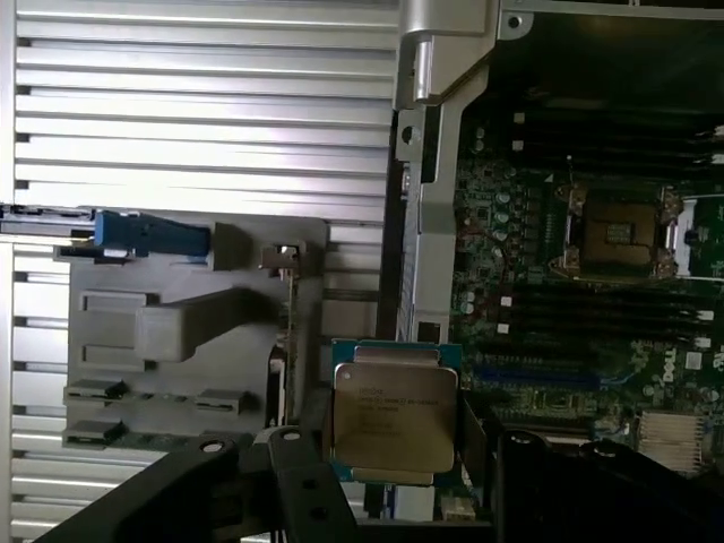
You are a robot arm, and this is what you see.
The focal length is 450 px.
I want to know how far the cpu at <394, 413> is from the camera. Use centimetres.
13.9 centimetres.
77 centimetres: is the surface at <261, 313> farther than that from the camera?
Nope.
Is the surface at <551, 268> or is the surface at <553, 39> the farther one from the camera?
The surface at <551, 268>.
Would you say the surface at <151, 396> sits under 83 centimetres away from the camera?
Yep.
The surface at <354, 111> and the cpu at <394, 413>: distance? Use centimetres.
28.2 centimetres.
